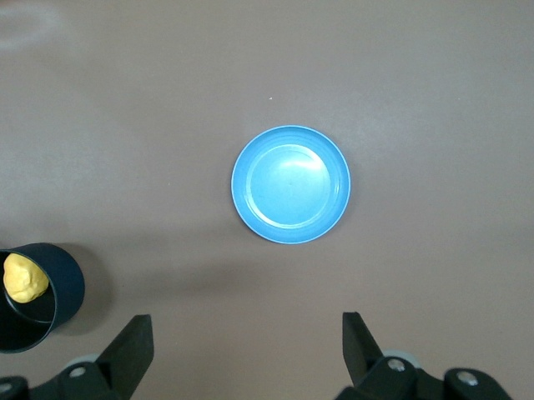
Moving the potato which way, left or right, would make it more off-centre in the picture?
left
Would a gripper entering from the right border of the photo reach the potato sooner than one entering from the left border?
no
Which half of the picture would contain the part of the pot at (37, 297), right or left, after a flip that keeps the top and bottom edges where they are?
right
